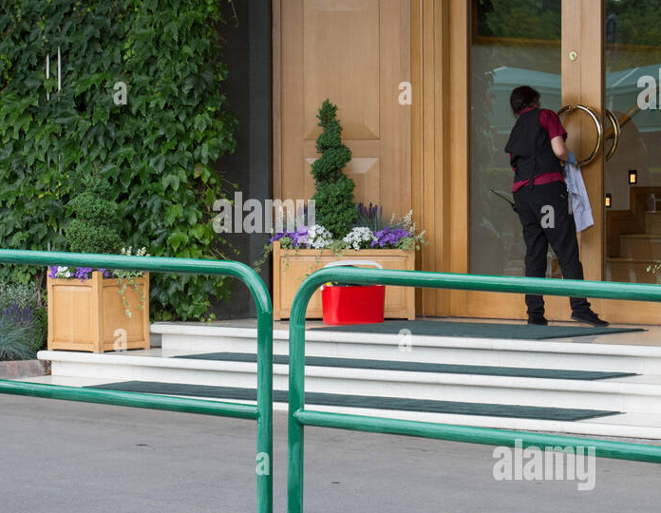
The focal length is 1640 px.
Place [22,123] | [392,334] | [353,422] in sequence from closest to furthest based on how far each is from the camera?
[353,422] → [392,334] → [22,123]

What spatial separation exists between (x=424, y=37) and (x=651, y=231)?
2444 millimetres

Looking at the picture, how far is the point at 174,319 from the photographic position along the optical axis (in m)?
13.4

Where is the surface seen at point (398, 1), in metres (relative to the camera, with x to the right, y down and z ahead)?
(0.56, -2.10, 13.50)

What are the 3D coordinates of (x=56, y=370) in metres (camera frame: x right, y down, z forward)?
(-2.10, 0.88, 12.47)

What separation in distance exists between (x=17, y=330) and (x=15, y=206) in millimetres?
1618

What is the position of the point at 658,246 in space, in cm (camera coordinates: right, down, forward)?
(250, -8, 1260)

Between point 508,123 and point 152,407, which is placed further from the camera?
point 508,123

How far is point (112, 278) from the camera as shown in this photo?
12535 millimetres

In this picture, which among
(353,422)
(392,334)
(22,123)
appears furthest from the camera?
(22,123)

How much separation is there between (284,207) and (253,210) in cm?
27

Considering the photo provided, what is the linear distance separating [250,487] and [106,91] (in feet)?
20.0

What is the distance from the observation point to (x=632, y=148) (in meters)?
12.7

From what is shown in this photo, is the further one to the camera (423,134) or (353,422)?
(423,134)

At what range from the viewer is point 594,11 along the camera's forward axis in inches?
503

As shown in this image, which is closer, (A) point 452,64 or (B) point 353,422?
(B) point 353,422

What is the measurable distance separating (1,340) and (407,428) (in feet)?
23.2

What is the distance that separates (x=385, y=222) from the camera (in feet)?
44.2

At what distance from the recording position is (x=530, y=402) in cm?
1034

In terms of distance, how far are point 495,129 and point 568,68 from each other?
0.84 metres

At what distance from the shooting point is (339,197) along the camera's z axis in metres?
13.2

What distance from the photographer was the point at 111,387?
1160cm

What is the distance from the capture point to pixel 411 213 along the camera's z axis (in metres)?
13.4
